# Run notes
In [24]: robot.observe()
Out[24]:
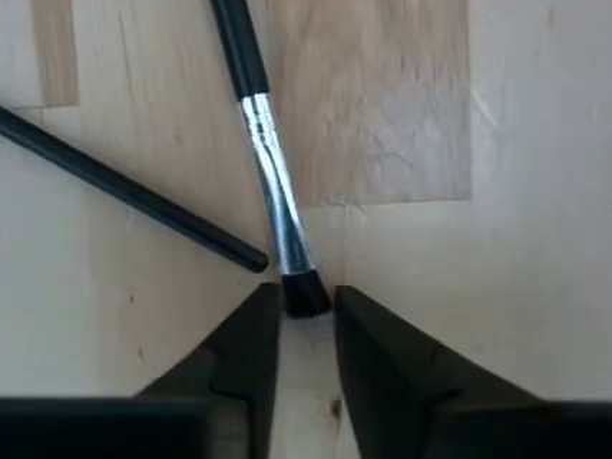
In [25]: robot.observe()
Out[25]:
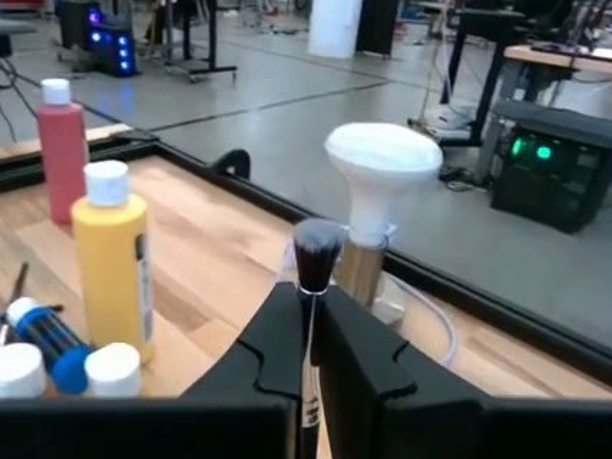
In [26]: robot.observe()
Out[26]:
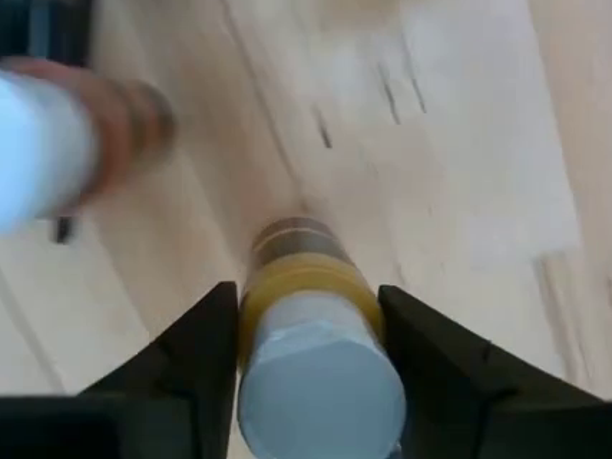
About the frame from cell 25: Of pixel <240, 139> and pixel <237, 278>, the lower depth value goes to pixel <237, 278>.
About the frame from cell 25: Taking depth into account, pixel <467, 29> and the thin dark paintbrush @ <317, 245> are 350.7 cm apart.
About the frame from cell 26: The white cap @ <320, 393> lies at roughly 7.2 cm from the camera.
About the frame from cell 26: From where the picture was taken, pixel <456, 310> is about 19.6 cm away.
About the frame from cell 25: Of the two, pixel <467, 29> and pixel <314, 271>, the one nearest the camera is pixel <314, 271>.
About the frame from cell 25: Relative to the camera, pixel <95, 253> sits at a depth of 29.8 cm.
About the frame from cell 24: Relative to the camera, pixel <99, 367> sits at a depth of 9.9 cm.
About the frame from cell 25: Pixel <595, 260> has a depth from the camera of 247.8 cm.
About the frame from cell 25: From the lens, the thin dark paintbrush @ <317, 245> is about 9.7 cm away.
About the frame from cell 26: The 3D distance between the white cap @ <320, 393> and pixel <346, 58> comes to 12.8 cm.
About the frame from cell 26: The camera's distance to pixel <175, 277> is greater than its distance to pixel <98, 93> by 8.8 cm.
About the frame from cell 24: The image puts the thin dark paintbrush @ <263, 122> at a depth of 9.6 cm.
